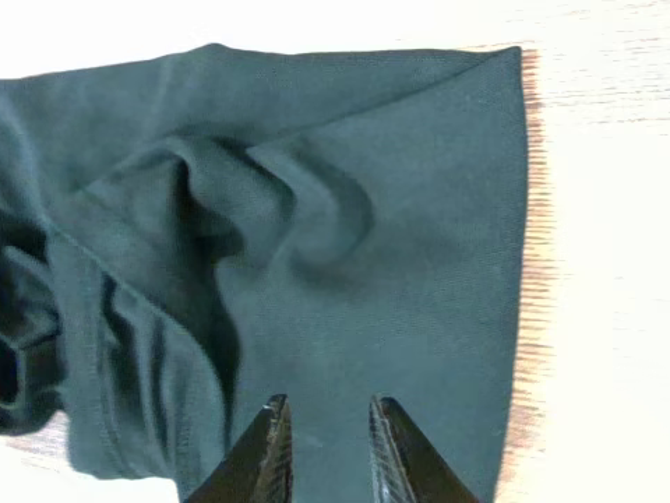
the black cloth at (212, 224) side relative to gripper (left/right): Left.
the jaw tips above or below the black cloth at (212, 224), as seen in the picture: Below.
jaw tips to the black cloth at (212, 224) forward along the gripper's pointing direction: 0.111 m.
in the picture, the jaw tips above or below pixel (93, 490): Above.
